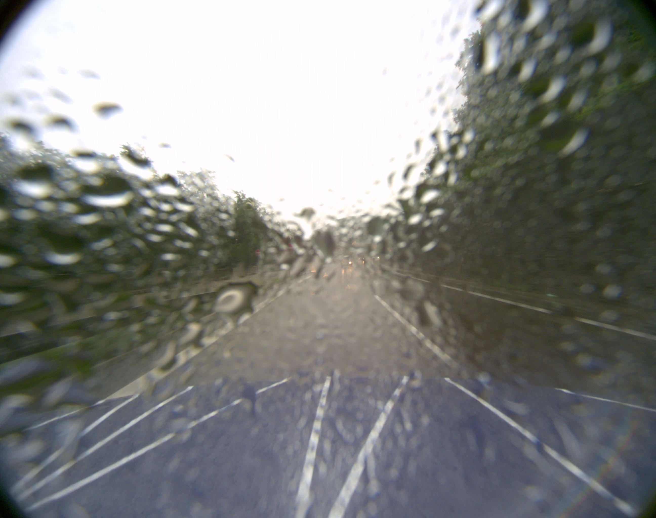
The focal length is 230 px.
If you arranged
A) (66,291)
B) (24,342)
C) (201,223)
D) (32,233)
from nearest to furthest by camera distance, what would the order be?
(24,342)
(66,291)
(32,233)
(201,223)

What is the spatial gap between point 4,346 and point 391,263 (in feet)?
114

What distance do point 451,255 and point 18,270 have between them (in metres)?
25.8

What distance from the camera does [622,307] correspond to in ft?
18.3

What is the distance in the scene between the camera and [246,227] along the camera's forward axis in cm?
4140

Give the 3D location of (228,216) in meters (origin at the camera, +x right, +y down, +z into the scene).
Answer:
(-17.62, -7.83, 40.14)

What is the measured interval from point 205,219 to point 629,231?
143 feet

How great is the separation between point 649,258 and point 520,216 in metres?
4.80

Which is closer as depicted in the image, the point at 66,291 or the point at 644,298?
the point at 644,298

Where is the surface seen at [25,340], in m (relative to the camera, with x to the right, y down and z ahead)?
(-7.20, 1.86, 5.46)

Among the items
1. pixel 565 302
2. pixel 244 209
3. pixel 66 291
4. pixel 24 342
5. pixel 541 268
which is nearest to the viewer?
pixel 24 342

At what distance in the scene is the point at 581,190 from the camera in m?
7.39

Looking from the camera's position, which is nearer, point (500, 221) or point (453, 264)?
point (500, 221)

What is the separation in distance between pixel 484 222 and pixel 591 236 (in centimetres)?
559

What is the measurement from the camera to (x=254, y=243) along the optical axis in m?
37.7

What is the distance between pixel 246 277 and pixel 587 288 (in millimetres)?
22877

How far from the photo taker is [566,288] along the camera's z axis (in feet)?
23.2

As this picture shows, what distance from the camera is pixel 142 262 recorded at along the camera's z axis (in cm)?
2223

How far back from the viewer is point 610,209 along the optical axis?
6.46 metres

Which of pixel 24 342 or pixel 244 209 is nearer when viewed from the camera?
pixel 24 342

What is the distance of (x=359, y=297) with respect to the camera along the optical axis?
31.3 ft

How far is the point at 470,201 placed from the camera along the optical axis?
14.4 meters

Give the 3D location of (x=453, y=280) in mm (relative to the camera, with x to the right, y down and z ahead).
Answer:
(7441, 1108, 13792)
